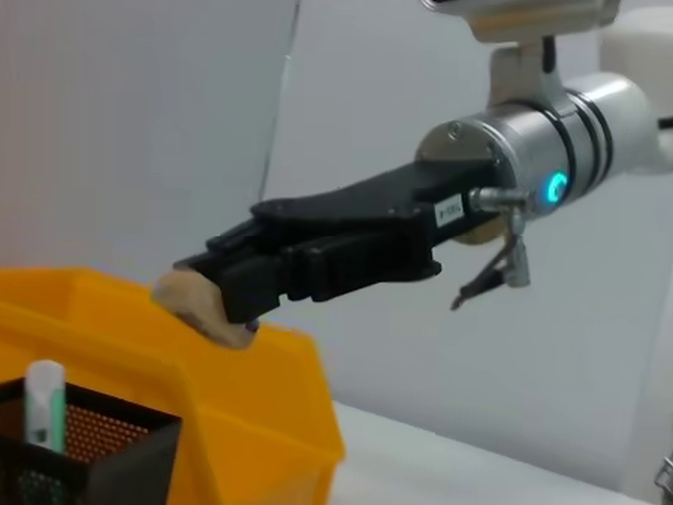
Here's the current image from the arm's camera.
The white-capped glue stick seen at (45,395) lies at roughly 37 cm from the camera.
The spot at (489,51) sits 85 cm from the camera.
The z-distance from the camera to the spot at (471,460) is 79 cm.
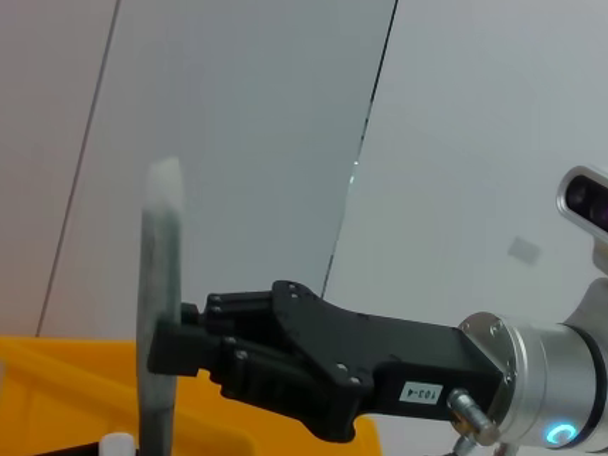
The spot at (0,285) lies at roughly 53 cm from the camera.
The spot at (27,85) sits 52 cm from the camera.
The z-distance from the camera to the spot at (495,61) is 88 cm.
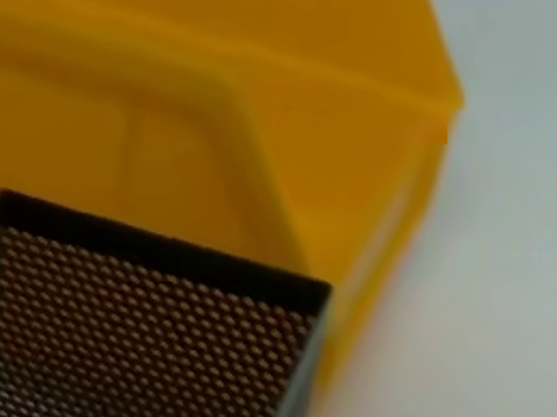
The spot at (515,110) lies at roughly 56 cm from the camera.
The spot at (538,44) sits 62 cm from the camera.
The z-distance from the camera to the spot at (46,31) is 31 cm.
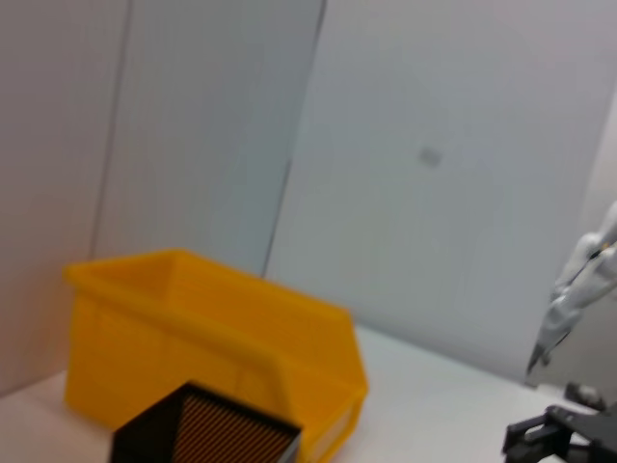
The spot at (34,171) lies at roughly 43 cm from the camera.
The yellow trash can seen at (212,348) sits 40 cm from the camera.
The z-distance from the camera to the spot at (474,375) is 76 cm.
